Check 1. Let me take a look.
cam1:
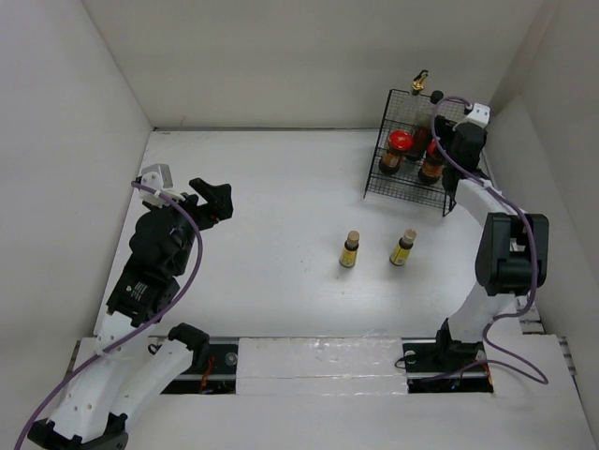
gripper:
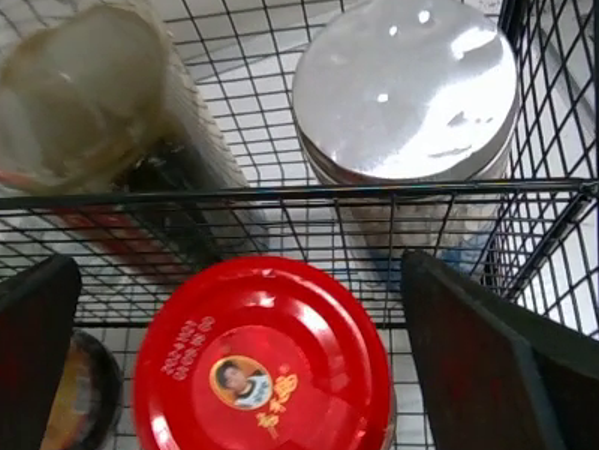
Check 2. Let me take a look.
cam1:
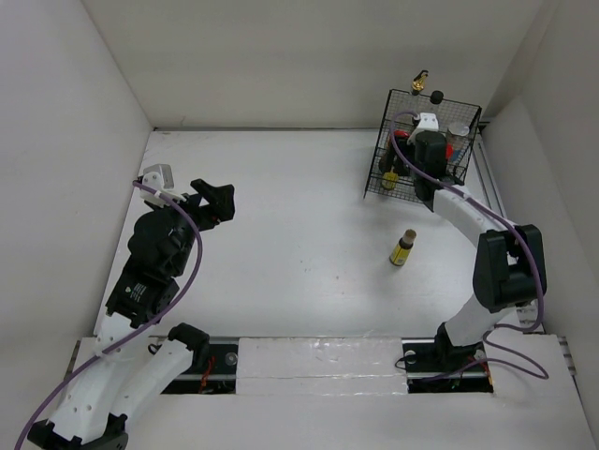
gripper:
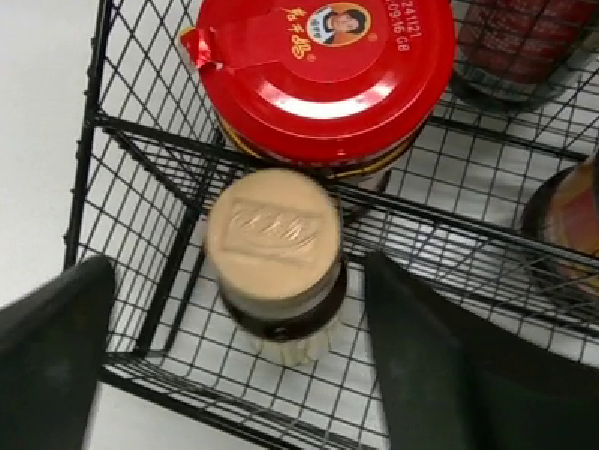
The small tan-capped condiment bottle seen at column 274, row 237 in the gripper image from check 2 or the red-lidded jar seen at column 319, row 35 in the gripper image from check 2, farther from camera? the red-lidded jar
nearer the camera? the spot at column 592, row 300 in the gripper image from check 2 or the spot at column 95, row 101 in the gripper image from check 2 the spot at column 95, row 101 in the gripper image from check 2
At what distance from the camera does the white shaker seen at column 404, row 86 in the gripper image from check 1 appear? 0.151 m
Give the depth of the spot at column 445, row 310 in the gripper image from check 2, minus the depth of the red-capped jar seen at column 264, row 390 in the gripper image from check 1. -0.041 m
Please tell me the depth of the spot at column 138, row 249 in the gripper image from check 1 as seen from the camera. 0.197 m
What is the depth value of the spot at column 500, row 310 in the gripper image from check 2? 0.292 m
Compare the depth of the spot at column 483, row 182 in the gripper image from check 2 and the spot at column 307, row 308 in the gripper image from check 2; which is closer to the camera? the spot at column 307, row 308 in the gripper image from check 2
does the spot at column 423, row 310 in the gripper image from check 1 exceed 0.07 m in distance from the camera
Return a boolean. true
